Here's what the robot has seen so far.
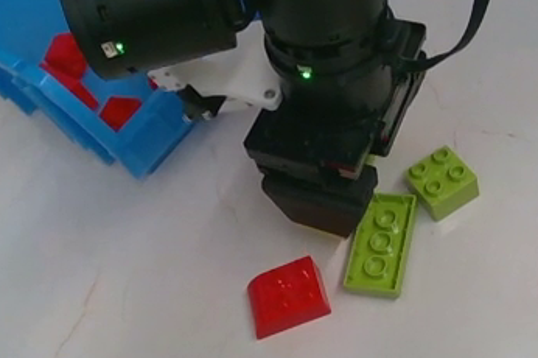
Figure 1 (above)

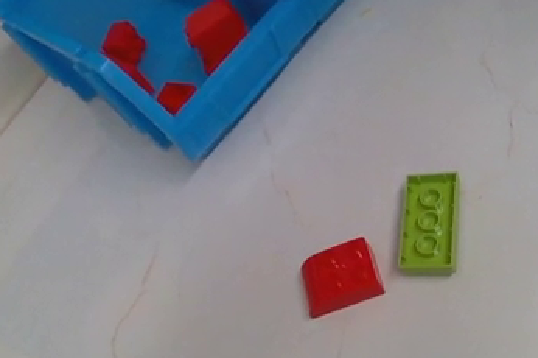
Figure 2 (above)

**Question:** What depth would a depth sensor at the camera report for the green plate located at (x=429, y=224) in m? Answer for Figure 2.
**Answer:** 0.361 meters

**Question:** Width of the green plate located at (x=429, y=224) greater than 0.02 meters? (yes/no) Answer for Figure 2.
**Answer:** yes

